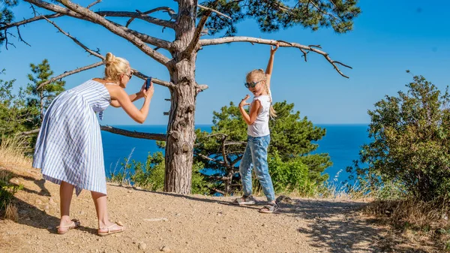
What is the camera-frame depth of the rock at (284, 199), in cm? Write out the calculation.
Opposite edges: (275, 200), (293, 200)
Actual size across the line of sight ~ 28.1 cm
Apparent size = 293 - 275 = 18 px
Focal length ~ 410 px
Distance from the camera = focal length * actual size / apparent size = 410 * 28.1 / 18 = 640.1 cm
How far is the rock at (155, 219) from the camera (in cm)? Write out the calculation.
Opposite edges: (143, 219), (167, 219)
Actual size across the line of sight ~ 29.8 cm
Apparent size = 167 - 143 = 24 px
Distance from the camera = focal length * actual size / apparent size = 410 * 29.8 / 24 = 509.1 cm
